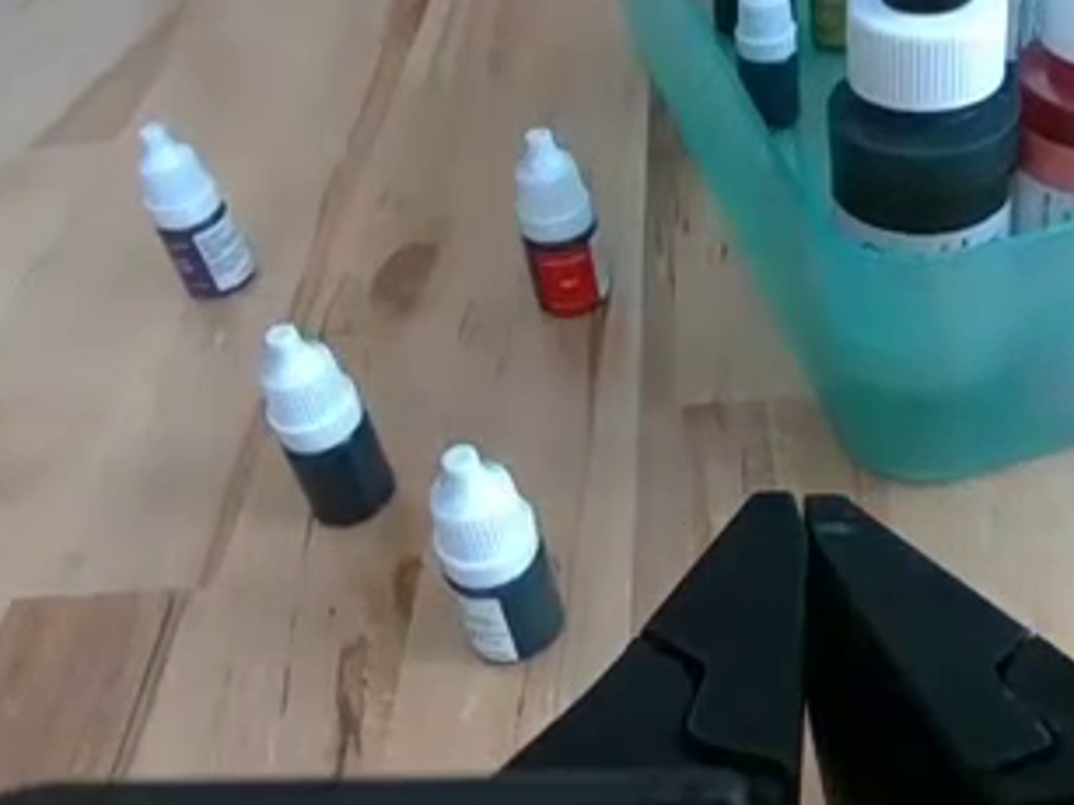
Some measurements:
Prompt: Could you tell me whether the white cap at 484,516 would fit into a gap 30 millimetres wide? Return a boolean.
Response: true

Prompt: Tell me the actual length of the white cap at 484,516.
Response: 24 millimetres

Prompt: Estimate how far from the lens the white cap at 484,516 is.
Response: 196 millimetres

Prompt: how far is the teal bin at 1019,344 from the white cap at 484,516 in real life
Response: 100 millimetres

